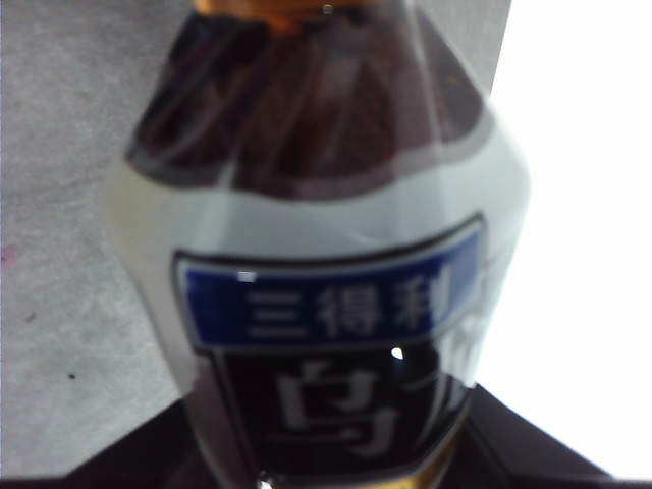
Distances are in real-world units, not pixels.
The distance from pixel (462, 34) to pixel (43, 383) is 455 mm.
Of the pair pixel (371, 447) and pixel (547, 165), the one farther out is pixel (547, 165).
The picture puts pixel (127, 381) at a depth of 300 mm.
